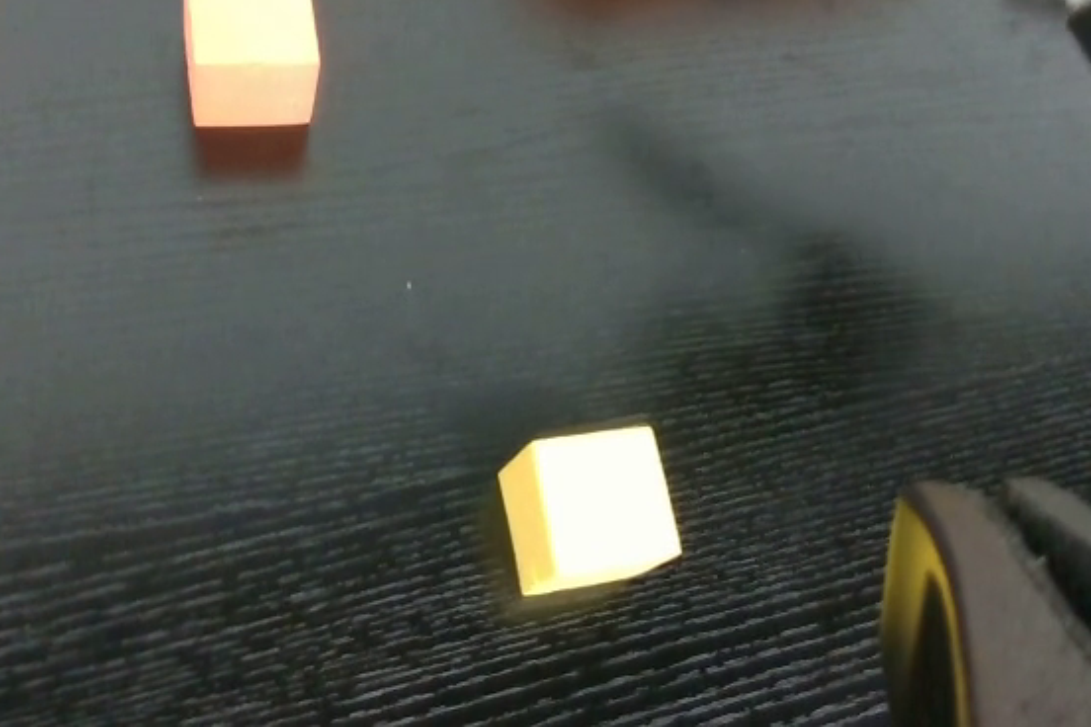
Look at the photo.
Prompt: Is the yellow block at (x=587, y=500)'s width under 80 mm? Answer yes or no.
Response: yes

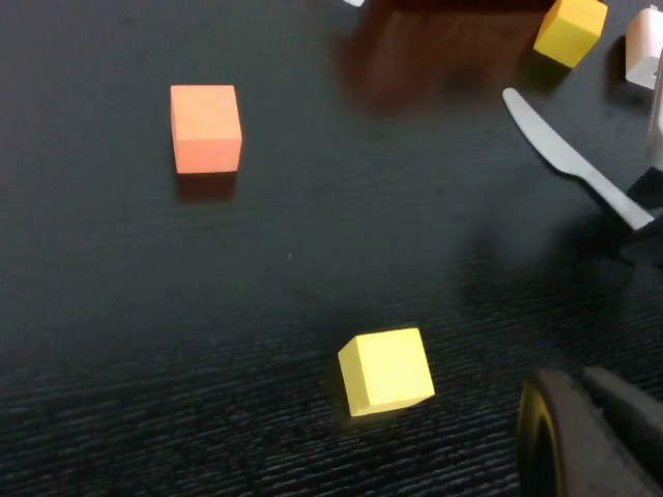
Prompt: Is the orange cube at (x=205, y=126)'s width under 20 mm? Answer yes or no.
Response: no

